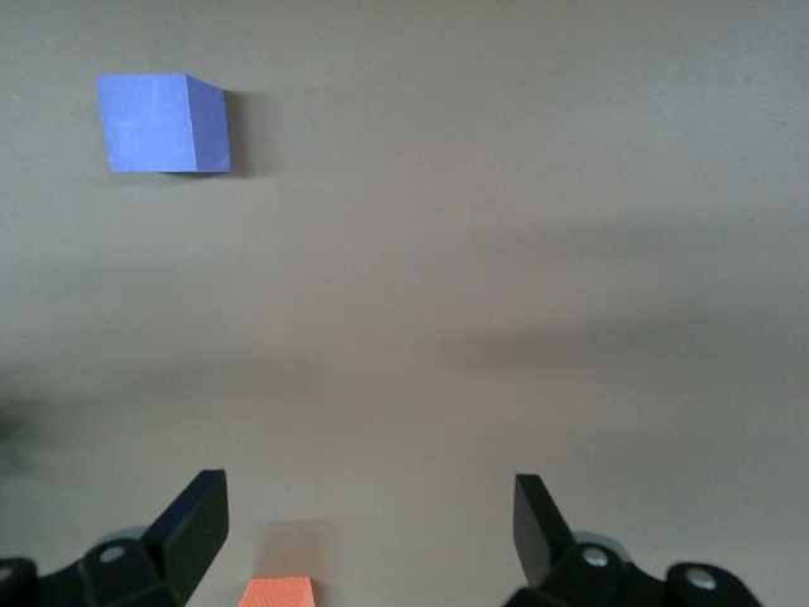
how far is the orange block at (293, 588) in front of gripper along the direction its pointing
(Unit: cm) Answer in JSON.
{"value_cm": 28.2}
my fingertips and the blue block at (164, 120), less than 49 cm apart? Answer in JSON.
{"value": true}
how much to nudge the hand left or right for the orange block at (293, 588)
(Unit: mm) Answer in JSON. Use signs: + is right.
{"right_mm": -97}
